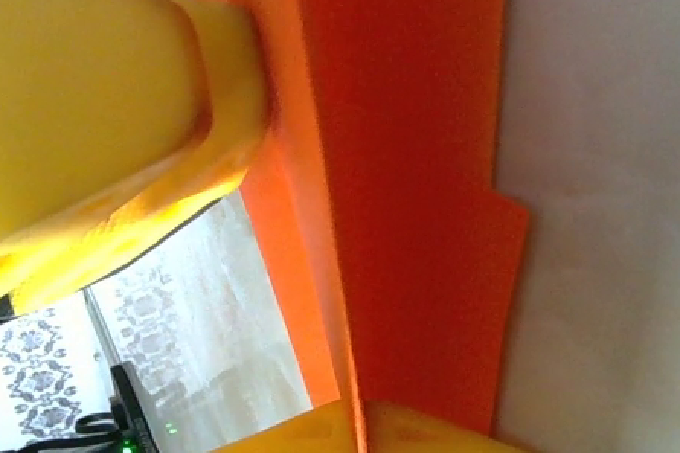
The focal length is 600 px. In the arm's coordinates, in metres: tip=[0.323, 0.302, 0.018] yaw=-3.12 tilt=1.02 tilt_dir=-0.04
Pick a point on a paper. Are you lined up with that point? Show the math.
Paper: pixel (413, 134)
Spot straight below the gripper: (413, 410)
Offset right in the picture ~ -0.004 m
Offset up in the picture ~ 0.045 m
Picture right, in the arm's axes = (cos(yaw), sin(yaw)) = (cos(-3.12), sin(-3.12)) = (-1.000, -0.022)
Picture up, in the arm's axes = (-sin(yaw), cos(yaw)) = (0.022, -1.000)
Move = offset right * picture right + offset up * picture up = -0.004 * (-1.000, -0.022) + 0.045 * (0.022, -1.000) = (0.005, -0.045) m
New position = tip + move = (0.323, 0.302) + (0.005, -0.045) = (0.328, 0.257) m
Length of the move = sqrt(0.005**2 + (-0.045)**2) = 0.045 m
Lined up (within 0.02 m)? 0.045 >= 0.02, so no
